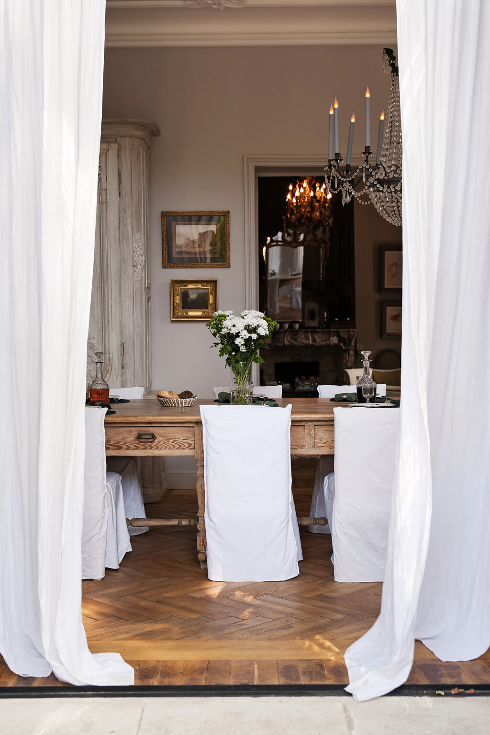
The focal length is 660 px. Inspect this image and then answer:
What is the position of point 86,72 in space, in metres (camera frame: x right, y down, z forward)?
(-0.55, -1.03, 2.30)

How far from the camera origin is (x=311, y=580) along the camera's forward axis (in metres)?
3.24

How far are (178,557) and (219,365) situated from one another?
86.3 inches

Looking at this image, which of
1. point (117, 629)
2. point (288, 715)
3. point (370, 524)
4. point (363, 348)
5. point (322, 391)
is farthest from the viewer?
point (363, 348)

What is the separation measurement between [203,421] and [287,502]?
0.56 m

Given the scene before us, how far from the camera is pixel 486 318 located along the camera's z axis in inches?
93.9

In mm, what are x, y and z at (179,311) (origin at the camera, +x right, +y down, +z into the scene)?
(-543, -468, 5461)

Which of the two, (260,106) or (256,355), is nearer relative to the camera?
(256,355)

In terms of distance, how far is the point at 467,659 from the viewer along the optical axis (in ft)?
7.73

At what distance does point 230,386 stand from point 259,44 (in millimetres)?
2819

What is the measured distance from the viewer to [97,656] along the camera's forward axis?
2.36 meters

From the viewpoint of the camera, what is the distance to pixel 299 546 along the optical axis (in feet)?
11.4

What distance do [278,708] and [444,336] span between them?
1.38 metres

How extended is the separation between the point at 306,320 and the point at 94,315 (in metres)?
4.88

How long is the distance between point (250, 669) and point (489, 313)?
154 centimetres

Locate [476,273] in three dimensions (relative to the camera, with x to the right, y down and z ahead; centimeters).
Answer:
(84, -34, 237)

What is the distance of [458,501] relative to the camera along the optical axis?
7.93 ft

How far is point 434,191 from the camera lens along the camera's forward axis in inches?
90.1

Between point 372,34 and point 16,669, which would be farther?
point 372,34

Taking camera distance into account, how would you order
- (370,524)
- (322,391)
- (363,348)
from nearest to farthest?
(370,524), (322,391), (363,348)

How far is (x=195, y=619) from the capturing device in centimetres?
278

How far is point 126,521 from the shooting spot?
11.8 ft
